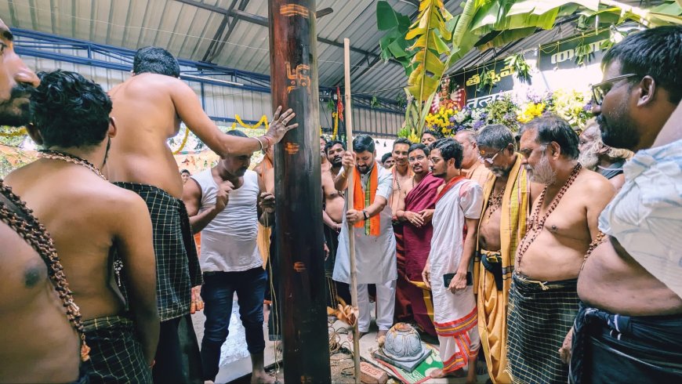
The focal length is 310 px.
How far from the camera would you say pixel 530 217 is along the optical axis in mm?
2312

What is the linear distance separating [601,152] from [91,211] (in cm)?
386

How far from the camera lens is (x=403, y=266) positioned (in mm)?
4191

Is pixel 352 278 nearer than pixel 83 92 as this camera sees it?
No

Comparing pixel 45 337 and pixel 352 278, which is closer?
pixel 45 337

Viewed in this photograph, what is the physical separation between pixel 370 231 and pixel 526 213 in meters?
1.76

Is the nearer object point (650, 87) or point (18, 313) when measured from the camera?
point (18, 313)

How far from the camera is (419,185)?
4.01 meters

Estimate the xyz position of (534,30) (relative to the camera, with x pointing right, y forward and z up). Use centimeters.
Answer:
(317, 502, 264)

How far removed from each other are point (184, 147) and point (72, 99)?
27.4 ft

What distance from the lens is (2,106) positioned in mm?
1010

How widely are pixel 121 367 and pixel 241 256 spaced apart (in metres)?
1.65

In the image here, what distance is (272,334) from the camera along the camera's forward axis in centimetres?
363

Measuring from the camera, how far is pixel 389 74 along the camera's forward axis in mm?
12742

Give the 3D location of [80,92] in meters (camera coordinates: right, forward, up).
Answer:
(-1.00, 1.17, 0.38)

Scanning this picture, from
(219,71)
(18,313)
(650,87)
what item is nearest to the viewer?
(18,313)

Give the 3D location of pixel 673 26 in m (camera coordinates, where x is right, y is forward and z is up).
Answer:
(1.22, 1.12, 0.61)

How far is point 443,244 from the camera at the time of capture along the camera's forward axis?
3139 mm

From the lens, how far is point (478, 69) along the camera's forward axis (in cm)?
744

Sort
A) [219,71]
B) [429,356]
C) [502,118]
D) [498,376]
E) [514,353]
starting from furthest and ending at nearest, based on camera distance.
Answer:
[219,71]
[502,118]
[429,356]
[498,376]
[514,353]

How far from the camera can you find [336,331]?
12.7ft

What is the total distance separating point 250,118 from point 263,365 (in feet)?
30.1

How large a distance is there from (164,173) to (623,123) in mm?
2206
